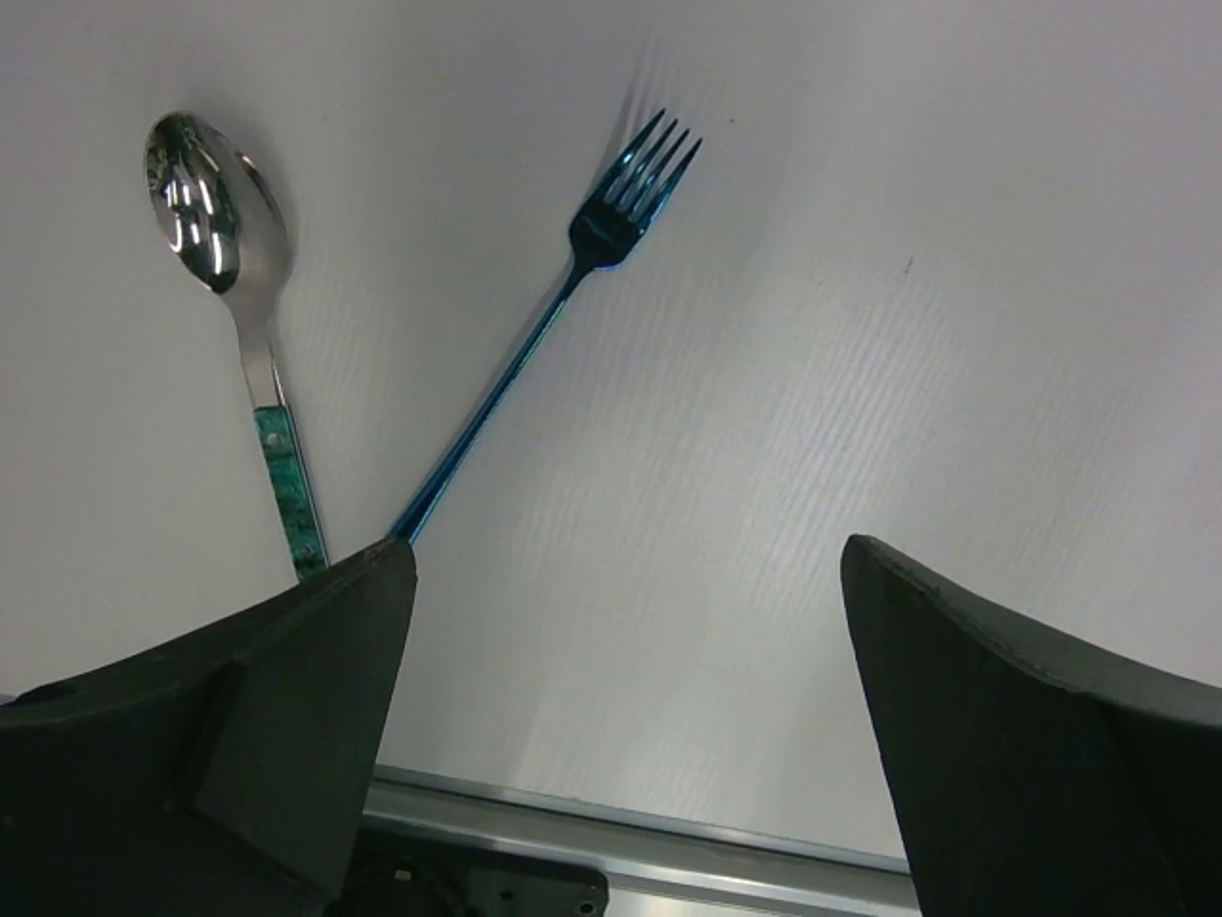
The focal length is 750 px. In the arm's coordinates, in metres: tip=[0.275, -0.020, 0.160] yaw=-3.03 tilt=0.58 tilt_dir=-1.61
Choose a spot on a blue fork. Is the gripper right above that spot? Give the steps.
Blue fork: at (545, 335)
Going straight down, the gripper lands at: (594, 400)
Offset right in the image ≈ -0.018 m
Offset up in the image ≈ 0.026 m
Image right, in the arm's axes = (cos(yaw), sin(yaw)) = (cos(-3.03), sin(-3.03)) = (-0.994, -0.111)
Image up, in the arm's axes = (-sin(yaw), cos(yaw)) = (0.111, -0.994)
Move = offset right × image right + offset up × image up = -0.018 × (-0.994, -0.111) + 0.026 × (0.111, -0.994) = (0.021, -0.024) m
Goal = tip + move = (0.275, -0.020) + (0.021, -0.024) = (0.296, -0.044) m
Length of the move = √(0.021² + (-0.024)²) = 0.032 m
Lined up (within 0.02 m)? 0.032 ≥ 0.02, so no
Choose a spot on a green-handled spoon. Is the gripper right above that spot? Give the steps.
Green-handled spoon: at (239, 308)
Going straight down, the gripper lands at: (594, 400)
Offset right in the image ≈ -0.125 m
Offset up in the image ≈ 0.039 m
Image right, in the arm's axes = (cos(yaw), sin(yaw)) = (cos(-3.03), sin(-3.03)) = (-0.994, -0.111)
Image up, in the arm's axes = (-sin(yaw), cos(yaw)) = (0.111, -0.994)
Move = offset right × image right + offset up × image up = -0.125 × (-0.994, -0.111) + 0.039 × (0.111, -0.994) = (0.129, -0.025) m
Goal = tip + move = (0.275, -0.020) + (0.129, -0.025) = (0.404, -0.045) m
Length of the move = √(0.129² + (-0.025)²) = 0.131 m
Lined up (within 0.02 m)? 0.131 ≥ 0.02, so no
